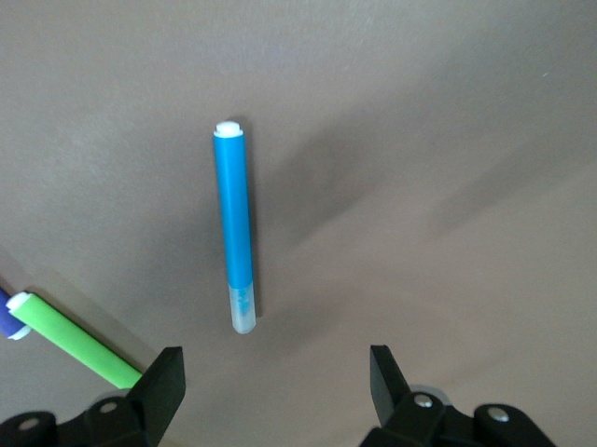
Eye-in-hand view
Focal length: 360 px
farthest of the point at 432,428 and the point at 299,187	The point at 299,187
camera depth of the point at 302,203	0.21 m
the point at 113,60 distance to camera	0.18 m
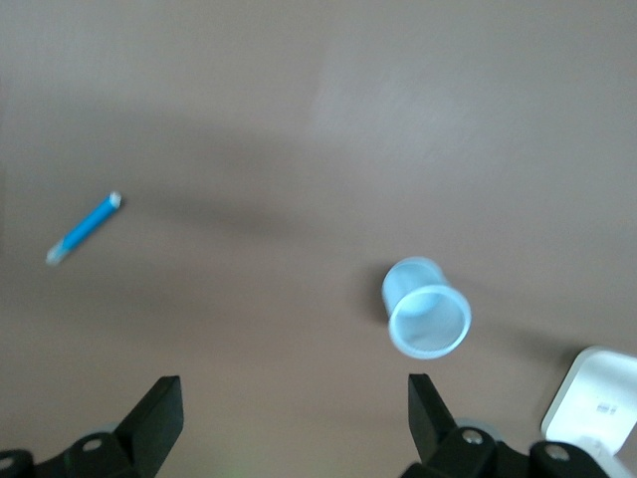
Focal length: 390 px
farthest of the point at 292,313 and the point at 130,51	The point at 292,313
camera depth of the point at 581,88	0.45 m
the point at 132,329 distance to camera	0.55 m
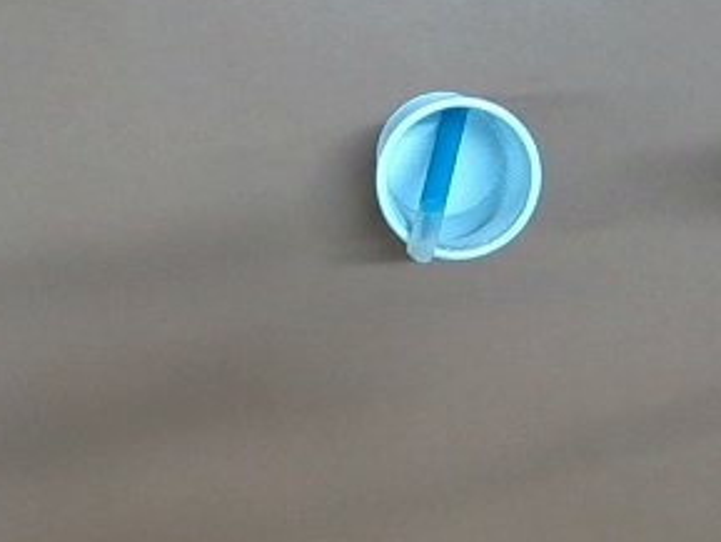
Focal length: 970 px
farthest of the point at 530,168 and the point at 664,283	The point at 664,283
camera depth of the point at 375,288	0.65 m
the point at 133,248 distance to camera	0.64 m
